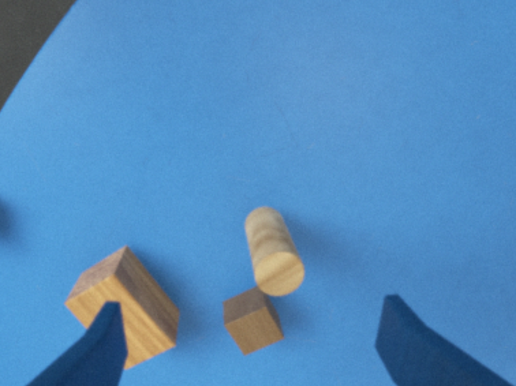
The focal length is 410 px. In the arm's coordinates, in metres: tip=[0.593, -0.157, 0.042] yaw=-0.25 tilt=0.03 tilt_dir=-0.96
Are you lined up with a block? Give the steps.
Block: pixel (251, 321)
Where the gripper would land: (236, 215)
Gap right in the picture ≈ 0.008 m
Gap up in the picture ≈ -0.055 m
Picture right, in the arm's axes = (cos(yaw), sin(yaw)) = (cos(-0.25), sin(-0.25)) = (0.969, -0.247)
Picture up, in the arm's axes = (-sin(yaw), cos(yaw)) = (0.247, 0.969)
Move = gap right × picture right + gap up × picture up = 0.008 × (0.969, -0.247) + (-0.055) × (0.247, 0.969) = (-0.006, -0.055) m
Goal = tip + move = (0.593, -0.157) + (-0.006, -0.055) = (0.587, -0.212) m
Distance to move = √((-0.006)² + (-0.055)²) = 0.055 m
Lined up (within 0.02 m)? 0.055 ≥ 0.02, so no
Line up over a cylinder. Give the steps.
Cylinder: pixel (273, 253)
Where the gripper would land: (236, 215)
Gap right in the picture ≈ 0.012 m
Gap up in the picture ≈ 0.004 m
Picture right, in the arm's axes = (cos(yaw), sin(yaw)) = (cos(-0.25), sin(-0.25)) = (0.969, -0.247)
Picture up, in the arm's axes = (-sin(yaw), cos(yaw)) = (0.247, 0.969)
Move = gap right × picture right + gap up × picture up = 0.012 × (0.969, -0.247) + 0.004 × (0.247, 0.969) = (0.013, 0.001) m
Goal = tip + move = (0.593, -0.157) + (0.013, 0.001) = (0.606, -0.156) m
Distance to move = √(0.013² + 0.001²) = 0.013 m
Lined up to begin with (within 0.02 m)? 0.013 < 0.02, so yes
